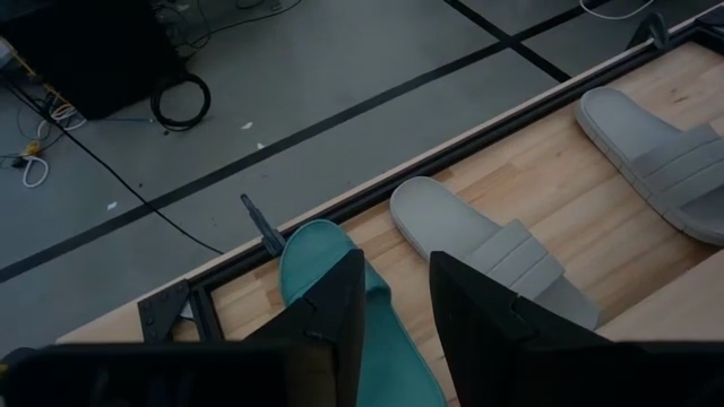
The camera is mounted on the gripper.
the teal slide above/below tool axis (wrist cam): Down 0.221 m.
the teal slide horizontal offset from tool tip: Right 0.022 m.
the teal slide depth (from camera): 0.348 m.
